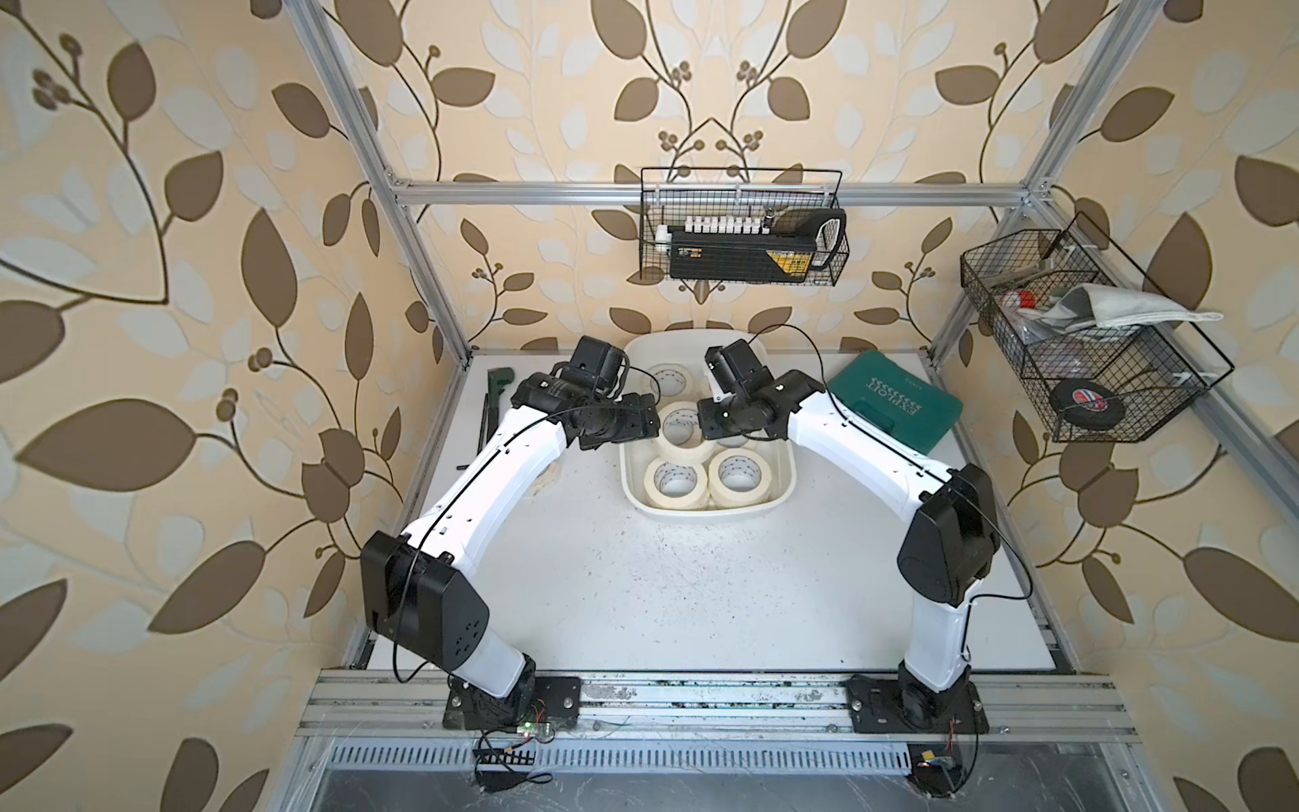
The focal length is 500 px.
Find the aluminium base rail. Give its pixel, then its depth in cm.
(370, 700), 76.9 cm
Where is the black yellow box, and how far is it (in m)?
(791, 248), 0.847 m
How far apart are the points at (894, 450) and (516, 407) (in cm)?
41.3
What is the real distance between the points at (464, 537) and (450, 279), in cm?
83.1
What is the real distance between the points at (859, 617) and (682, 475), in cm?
39.6
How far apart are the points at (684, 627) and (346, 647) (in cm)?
58.1
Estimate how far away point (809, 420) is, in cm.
59.0
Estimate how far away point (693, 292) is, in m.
1.136
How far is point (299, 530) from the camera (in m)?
0.737
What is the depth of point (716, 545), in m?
0.920
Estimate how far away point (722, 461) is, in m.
0.953
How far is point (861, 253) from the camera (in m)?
1.054
